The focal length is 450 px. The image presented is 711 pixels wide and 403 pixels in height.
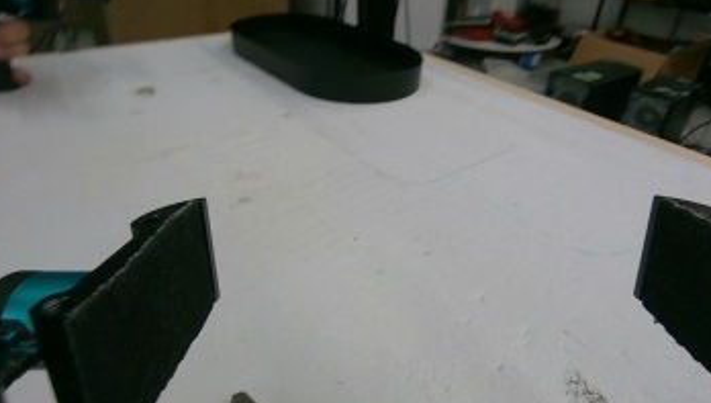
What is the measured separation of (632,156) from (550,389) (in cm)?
27.2

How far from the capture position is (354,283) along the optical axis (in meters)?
0.241

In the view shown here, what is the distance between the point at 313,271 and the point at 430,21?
106.34 inches

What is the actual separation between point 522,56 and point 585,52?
1.380 feet

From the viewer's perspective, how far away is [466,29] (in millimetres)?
2894

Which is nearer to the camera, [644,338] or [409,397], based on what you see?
[409,397]

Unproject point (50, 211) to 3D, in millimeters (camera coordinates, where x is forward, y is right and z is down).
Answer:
(288, -192, 6)

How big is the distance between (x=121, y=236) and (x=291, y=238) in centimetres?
10.0

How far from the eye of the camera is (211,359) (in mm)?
201

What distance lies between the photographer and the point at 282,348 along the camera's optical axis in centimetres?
20.6

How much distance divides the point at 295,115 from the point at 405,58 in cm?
18.3

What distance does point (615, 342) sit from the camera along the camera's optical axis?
0.211 metres

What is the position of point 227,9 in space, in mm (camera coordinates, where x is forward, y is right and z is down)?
(1989, -567, -857)

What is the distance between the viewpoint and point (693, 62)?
2.225m

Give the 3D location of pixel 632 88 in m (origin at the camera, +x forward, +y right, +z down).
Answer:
(1.642, 1.065, -0.433)

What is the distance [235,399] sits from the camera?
0.185 metres

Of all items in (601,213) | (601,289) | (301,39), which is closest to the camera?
(601,289)

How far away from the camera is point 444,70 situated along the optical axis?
55.2 cm

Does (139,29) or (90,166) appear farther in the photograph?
(139,29)

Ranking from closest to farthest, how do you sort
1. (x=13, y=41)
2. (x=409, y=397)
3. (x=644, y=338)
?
(x=409, y=397)
(x=644, y=338)
(x=13, y=41)

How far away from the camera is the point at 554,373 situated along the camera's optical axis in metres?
0.197

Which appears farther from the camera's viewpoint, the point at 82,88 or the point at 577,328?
the point at 82,88

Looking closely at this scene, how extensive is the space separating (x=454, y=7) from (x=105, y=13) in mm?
2212
